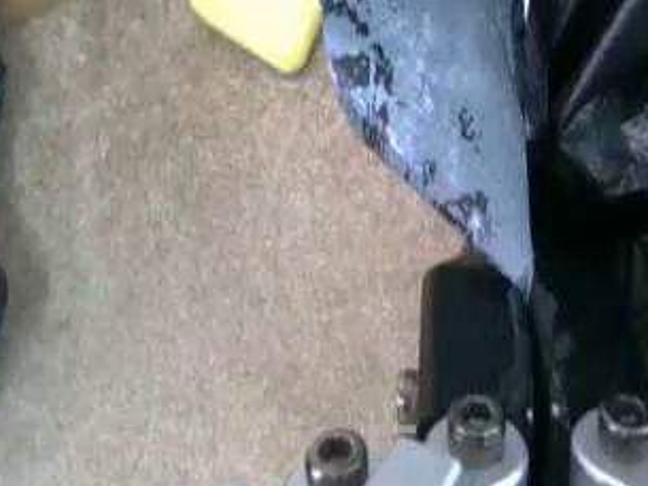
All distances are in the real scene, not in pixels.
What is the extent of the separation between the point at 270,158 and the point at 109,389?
0.12 metres

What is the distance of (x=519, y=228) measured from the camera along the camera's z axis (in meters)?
0.11

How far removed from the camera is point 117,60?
416mm

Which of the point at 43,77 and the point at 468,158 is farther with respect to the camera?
the point at 43,77

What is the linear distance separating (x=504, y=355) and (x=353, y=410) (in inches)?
10.15

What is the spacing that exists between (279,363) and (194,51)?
0.14m

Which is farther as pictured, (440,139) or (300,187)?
(300,187)

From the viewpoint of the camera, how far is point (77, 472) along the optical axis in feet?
1.23

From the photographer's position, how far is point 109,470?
0.37 metres

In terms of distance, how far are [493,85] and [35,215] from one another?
34.4 centimetres

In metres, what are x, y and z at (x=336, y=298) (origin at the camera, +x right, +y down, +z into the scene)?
(0.008, 0.022, 0.371)

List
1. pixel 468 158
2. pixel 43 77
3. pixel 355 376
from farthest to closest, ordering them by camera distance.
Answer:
pixel 43 77, pixel 355 376, pixel 468 158

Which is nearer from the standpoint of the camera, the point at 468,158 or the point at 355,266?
the point at 468,158

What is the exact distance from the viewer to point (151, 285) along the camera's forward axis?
388mm

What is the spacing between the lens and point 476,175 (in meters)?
0.12

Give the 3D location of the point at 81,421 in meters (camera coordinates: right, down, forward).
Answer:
(-0.121, 0.069, 0.379)

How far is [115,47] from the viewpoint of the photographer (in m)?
0.42

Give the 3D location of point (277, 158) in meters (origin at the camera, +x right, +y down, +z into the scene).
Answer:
(-0.024, -0.035, 0.391)

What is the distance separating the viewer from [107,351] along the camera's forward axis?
0.39m

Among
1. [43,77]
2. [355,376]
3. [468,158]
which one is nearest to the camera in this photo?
[468,158]

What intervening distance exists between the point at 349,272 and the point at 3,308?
0.17m

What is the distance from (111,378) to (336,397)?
11.7 cm

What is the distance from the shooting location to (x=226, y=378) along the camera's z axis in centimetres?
37.2
